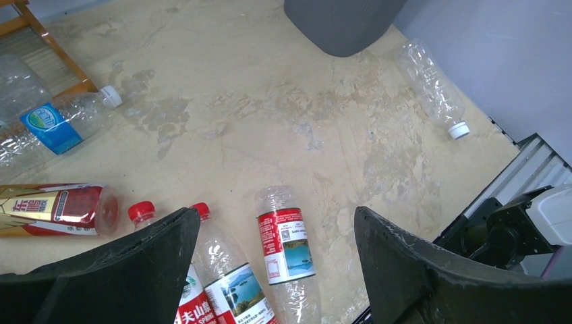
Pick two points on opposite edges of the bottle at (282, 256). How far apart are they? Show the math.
Actual span ≈ 5.9 cm
Endpoints: (265, 260), (309, 251)
Span in pixels = sqrt((309 - 265)^2 + (260 - 251)^2) = 45 px
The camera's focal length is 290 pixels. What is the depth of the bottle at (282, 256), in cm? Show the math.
Depth = focal length * actual span / span in pixels = 290 * 5.9 / 45 = 38.0 cm
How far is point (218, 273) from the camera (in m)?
0.353
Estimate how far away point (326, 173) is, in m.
0.490
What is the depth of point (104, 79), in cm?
48.5
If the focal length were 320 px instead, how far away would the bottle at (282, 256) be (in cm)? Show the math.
Depth = focal length * actual span / span in pixels = 320 * 5.9 / 45 = 42.0 cm
